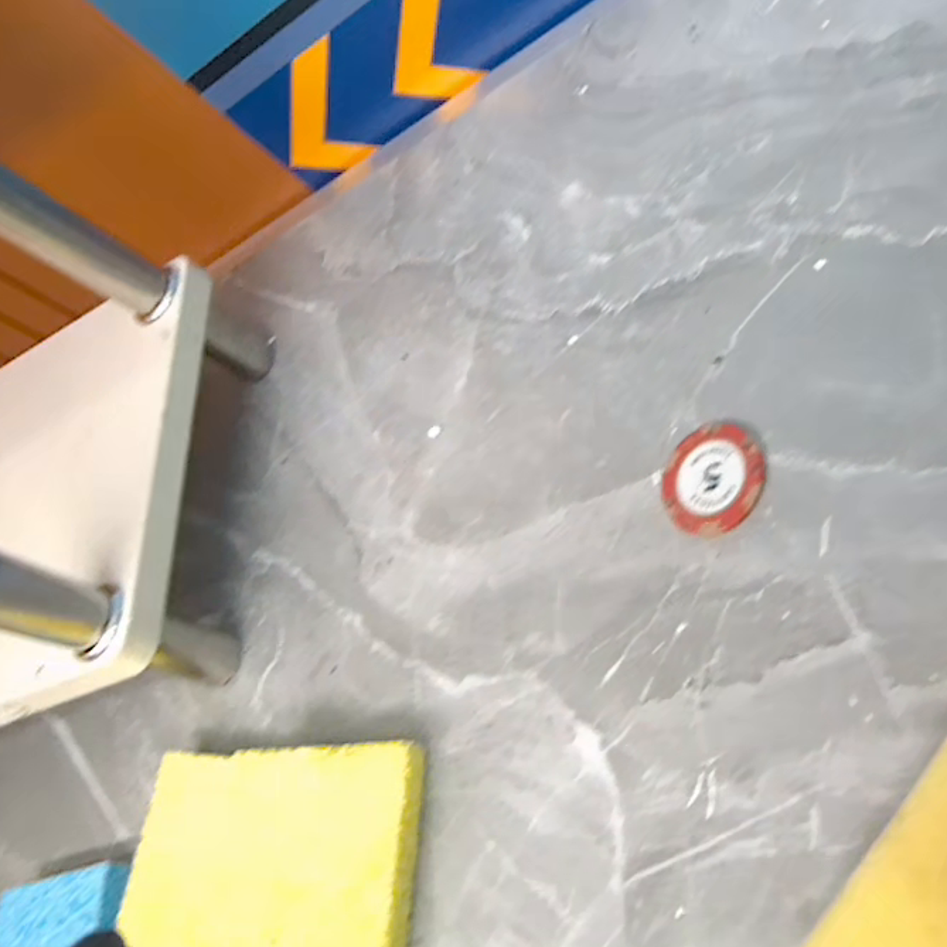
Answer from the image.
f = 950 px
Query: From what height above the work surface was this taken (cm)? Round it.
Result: 29 cm
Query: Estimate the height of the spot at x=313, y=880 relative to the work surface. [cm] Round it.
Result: 2 cm
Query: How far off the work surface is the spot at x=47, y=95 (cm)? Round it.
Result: 12 cm
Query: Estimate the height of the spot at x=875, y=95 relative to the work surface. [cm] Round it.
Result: 0 cm
